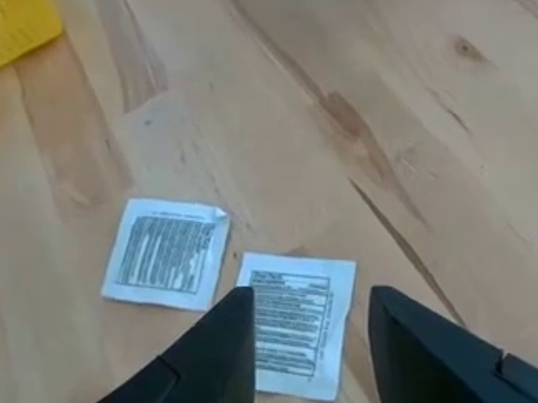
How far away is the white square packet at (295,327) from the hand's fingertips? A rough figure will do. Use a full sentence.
The distance separating the white square packet at (295,327) from the fingertips is 110 millimeters.

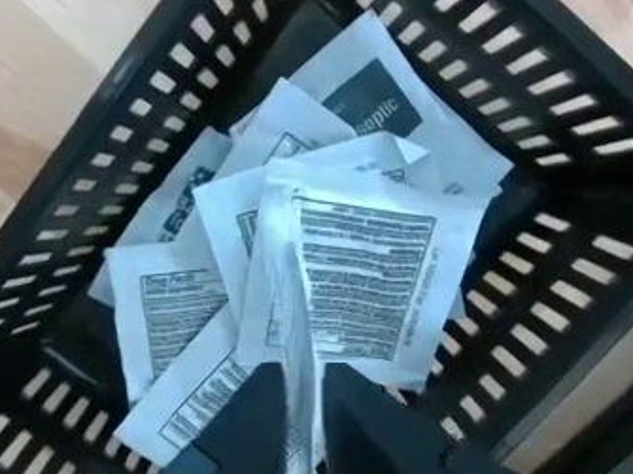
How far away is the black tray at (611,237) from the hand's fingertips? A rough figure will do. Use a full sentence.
The distance separating the black tray at (611,237) from the fingertips is 83 millimeters.

